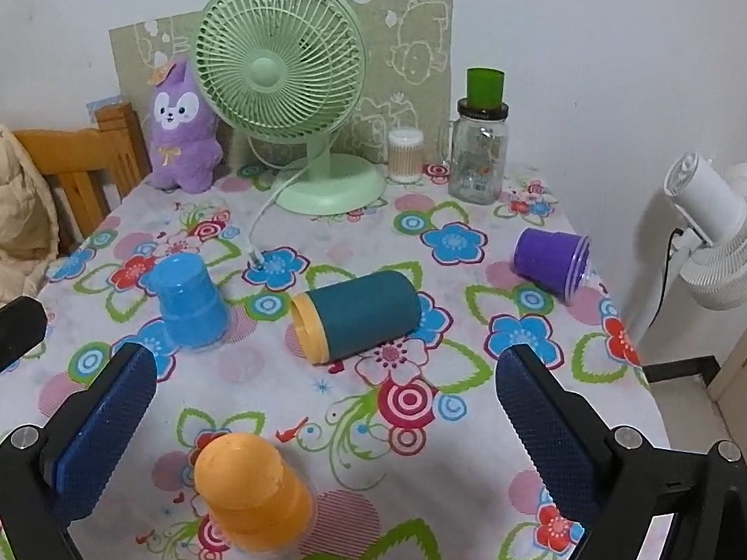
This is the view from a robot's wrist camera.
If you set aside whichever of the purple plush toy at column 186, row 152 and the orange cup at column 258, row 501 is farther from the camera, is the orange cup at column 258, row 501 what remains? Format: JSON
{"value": "yes"}
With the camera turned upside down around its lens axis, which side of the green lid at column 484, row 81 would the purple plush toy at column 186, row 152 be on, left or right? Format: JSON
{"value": "right"}
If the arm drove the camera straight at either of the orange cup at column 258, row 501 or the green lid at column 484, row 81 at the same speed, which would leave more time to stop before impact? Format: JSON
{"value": "the green lid"}
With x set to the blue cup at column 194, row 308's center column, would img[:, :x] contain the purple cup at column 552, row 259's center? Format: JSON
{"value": "no"}
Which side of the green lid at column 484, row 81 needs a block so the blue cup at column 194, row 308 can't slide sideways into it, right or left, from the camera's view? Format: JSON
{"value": "left"}
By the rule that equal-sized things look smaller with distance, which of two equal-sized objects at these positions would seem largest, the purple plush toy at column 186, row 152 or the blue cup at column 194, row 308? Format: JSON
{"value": "the blue cup"}
